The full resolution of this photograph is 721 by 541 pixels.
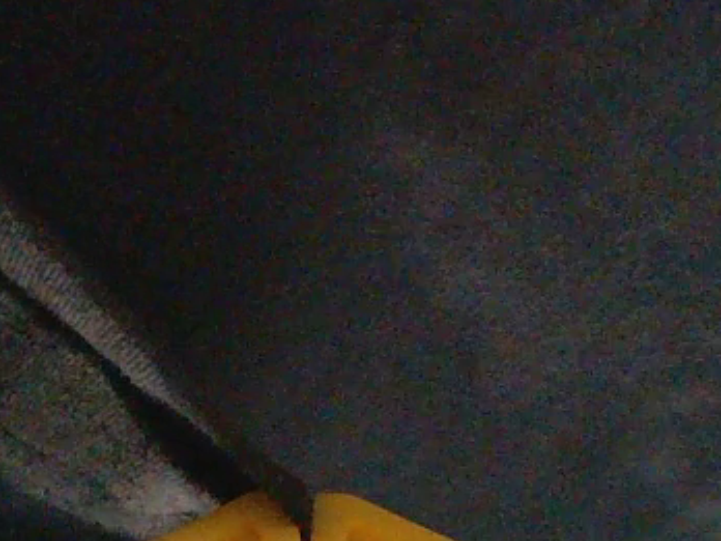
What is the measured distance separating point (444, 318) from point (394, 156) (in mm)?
33

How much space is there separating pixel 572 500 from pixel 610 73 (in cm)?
8.9

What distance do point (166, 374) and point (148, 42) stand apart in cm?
5.6

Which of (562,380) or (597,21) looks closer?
(597,21)

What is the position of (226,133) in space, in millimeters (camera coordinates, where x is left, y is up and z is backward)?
(22, 23, -134)

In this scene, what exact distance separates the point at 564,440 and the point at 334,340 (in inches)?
2.20

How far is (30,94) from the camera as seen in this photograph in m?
0.123

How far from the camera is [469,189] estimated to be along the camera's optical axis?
15.0 cm

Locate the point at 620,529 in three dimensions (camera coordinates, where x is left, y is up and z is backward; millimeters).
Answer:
(-56, -56, -185)

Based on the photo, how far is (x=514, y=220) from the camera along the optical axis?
6.11 inches

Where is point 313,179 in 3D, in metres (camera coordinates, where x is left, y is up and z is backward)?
(0.008, 0.016, -0.141)

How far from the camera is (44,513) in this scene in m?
0.143

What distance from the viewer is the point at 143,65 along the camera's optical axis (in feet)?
0.416

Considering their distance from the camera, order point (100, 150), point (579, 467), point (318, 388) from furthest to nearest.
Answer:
point (579, 467), point (318, 388), point (100, 150)

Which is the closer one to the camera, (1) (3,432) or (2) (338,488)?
(1) (3,432)

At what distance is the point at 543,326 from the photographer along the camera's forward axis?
16.5 centimetres

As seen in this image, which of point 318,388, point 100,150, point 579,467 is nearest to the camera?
point 100,150

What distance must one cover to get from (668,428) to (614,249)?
44mm

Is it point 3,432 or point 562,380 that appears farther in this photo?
point 562,380

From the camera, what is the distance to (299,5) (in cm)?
13.1

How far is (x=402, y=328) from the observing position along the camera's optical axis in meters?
0.155

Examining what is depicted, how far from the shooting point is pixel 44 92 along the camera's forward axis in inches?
4.86
